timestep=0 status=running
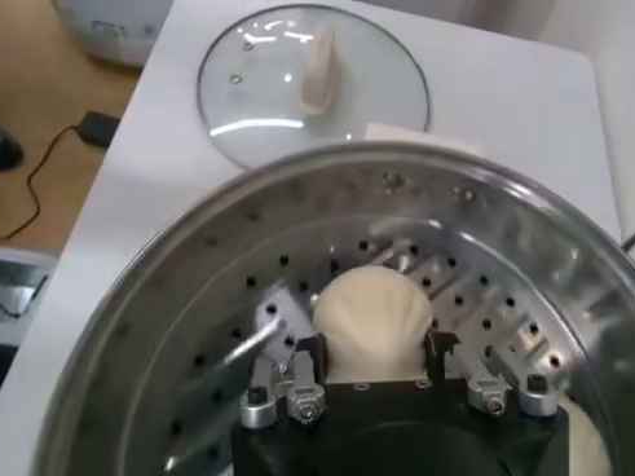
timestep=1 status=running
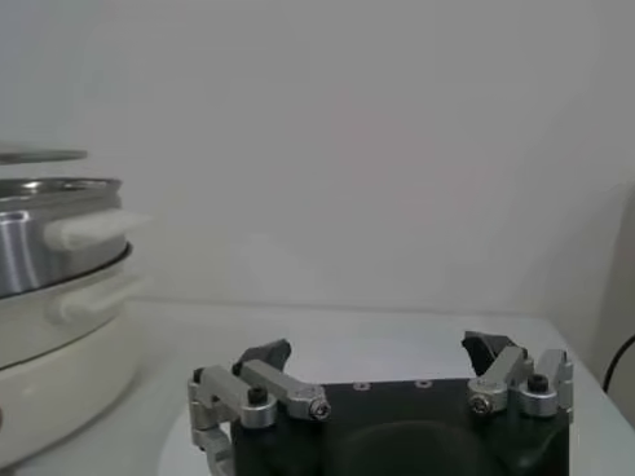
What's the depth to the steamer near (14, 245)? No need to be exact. 36cm.
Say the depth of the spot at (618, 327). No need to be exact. 65cm.
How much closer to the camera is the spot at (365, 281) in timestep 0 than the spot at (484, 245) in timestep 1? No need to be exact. 41cm.
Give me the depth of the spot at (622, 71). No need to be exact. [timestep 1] 57cm.
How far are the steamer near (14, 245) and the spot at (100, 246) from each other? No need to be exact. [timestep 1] 7cm.
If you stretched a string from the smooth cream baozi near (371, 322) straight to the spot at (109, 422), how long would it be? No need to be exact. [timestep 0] 14cm.
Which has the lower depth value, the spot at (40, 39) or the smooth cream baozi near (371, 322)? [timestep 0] The smooth cream baozi near (371, 322).
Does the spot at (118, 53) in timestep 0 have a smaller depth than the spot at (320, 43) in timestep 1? No.
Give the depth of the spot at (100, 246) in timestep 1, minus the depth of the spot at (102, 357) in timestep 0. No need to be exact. 23cm.
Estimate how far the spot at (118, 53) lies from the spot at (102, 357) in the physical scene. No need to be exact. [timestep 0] 156cm.
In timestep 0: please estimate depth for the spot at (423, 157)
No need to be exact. 25cm.
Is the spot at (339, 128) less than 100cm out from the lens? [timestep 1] Yes.
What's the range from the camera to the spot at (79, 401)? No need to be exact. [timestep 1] 42cm.
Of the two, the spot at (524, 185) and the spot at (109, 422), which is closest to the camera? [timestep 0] The spot at (109, 422).
